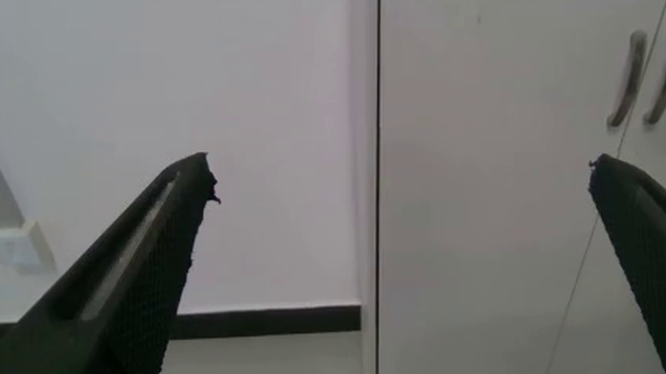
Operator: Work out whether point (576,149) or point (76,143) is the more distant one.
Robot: Looks like point (76,143).
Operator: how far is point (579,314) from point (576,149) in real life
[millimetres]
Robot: It comes to 221 millimetres.
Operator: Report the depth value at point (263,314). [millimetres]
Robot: Its depth is about 822 millimetres.
